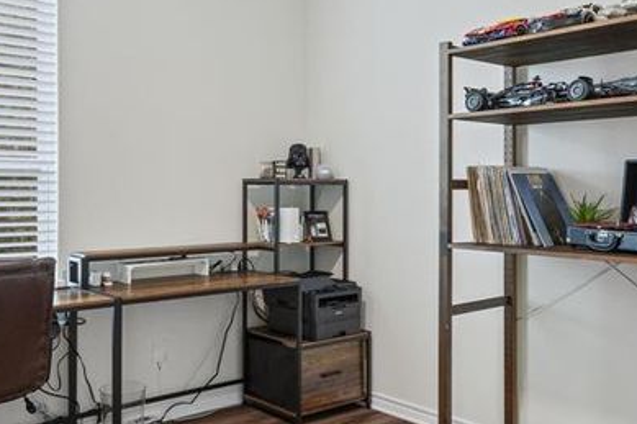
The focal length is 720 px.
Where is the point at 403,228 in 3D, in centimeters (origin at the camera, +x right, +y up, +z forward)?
(44, -8, 385)

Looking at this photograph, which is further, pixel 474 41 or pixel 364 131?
pixel 364 131

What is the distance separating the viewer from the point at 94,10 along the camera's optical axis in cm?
345

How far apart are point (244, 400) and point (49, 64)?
2.08 metres

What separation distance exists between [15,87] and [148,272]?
1.08 meters

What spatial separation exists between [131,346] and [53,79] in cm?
137

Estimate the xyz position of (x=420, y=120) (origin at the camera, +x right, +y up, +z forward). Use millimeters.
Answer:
(514, 478, 3739)

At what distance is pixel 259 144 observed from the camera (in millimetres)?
4180

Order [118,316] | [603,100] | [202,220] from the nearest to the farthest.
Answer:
[603,100] → [118,316] → [202,220]

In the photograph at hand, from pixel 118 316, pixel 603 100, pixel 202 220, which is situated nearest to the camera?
pixel 603 100

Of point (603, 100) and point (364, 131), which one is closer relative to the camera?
point (603, 100)

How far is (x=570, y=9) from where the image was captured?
283cm

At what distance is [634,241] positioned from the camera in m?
2.57

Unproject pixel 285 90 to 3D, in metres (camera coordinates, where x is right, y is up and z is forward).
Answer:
(-0.21, 0.74, 4.31)

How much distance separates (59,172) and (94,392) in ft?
3.53

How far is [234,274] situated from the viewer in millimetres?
3959

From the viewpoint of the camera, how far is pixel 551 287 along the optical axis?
3.24 m

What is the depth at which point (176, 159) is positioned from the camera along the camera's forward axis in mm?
3790

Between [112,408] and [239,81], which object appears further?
[239,81]

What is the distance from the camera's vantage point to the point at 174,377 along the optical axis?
3.78 m

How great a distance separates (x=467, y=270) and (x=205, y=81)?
1.72m

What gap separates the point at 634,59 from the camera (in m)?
2.92

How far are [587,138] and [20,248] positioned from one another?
2.57 m
